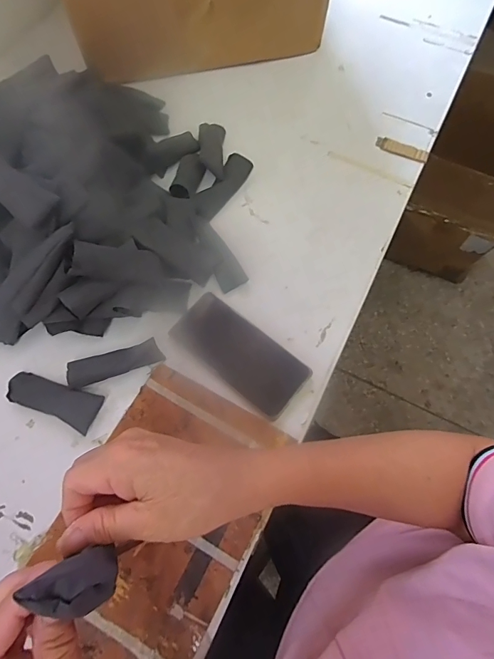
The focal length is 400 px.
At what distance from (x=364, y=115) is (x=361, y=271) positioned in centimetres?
29.1

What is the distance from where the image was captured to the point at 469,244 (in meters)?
1.210

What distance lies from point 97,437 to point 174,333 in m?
0.146

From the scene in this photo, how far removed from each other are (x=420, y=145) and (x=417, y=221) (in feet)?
2.198

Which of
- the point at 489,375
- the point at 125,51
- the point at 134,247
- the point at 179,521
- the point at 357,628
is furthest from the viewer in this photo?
the point at 489,375

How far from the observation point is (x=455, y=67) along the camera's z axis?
2.224 feet

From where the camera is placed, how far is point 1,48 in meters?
0.683

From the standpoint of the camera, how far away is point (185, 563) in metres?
0.387

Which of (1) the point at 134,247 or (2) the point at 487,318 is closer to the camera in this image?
(1) the point at 134,247

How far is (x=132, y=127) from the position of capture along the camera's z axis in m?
0.550

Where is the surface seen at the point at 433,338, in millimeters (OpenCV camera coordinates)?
(620, 28, 1338)

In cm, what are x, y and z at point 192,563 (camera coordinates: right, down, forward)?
(-5.3, 22.7, 38.7)

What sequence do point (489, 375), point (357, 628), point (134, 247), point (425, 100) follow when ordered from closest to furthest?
point (357, 628)
point (134, 247)
point (425, 100)
point (489, 375)

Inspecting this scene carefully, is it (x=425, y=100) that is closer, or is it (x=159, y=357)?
(x=159, y=357)

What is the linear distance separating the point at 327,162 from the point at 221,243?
223 mm

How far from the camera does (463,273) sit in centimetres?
135.1

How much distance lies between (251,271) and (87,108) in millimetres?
298

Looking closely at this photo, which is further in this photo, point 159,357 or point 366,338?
point 366,338

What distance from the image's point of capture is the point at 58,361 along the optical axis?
0.470 metres

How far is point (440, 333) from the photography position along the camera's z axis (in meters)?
1.343

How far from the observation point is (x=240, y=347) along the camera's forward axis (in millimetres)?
475

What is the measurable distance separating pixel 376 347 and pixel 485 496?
1.089 m

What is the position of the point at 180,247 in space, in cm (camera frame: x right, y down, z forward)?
(-8.3, -10.2, 49.1)
